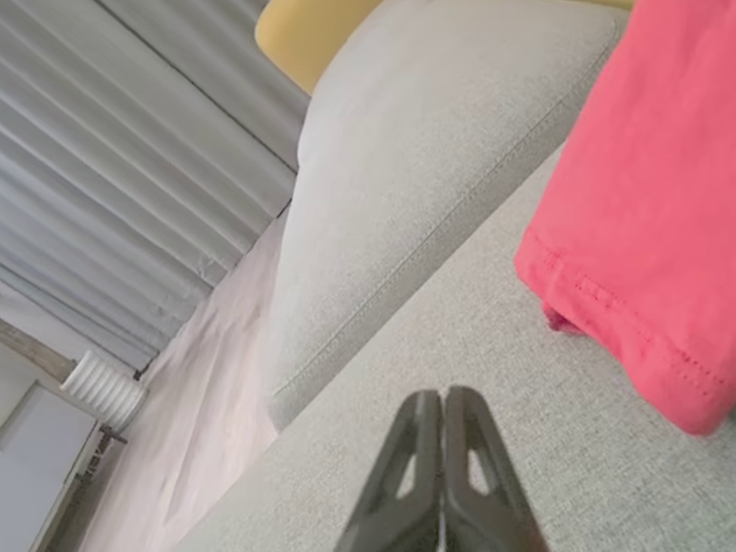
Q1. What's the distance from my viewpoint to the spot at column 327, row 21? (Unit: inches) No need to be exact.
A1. Looks like 110 inches.

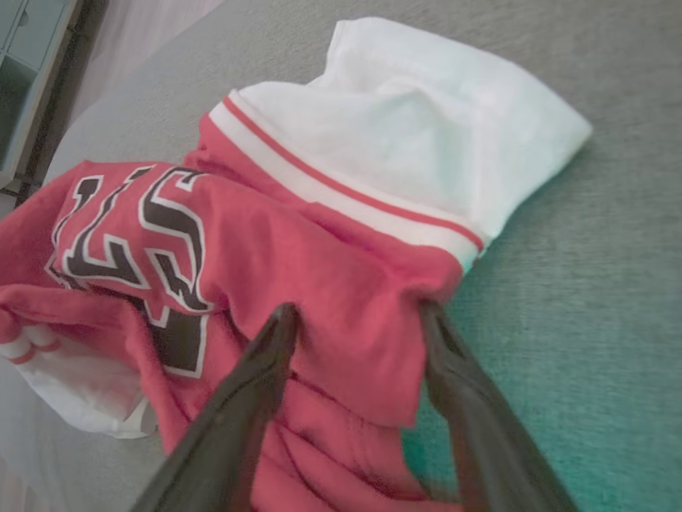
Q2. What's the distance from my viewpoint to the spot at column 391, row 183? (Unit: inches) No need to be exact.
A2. Looks like 5 inches.

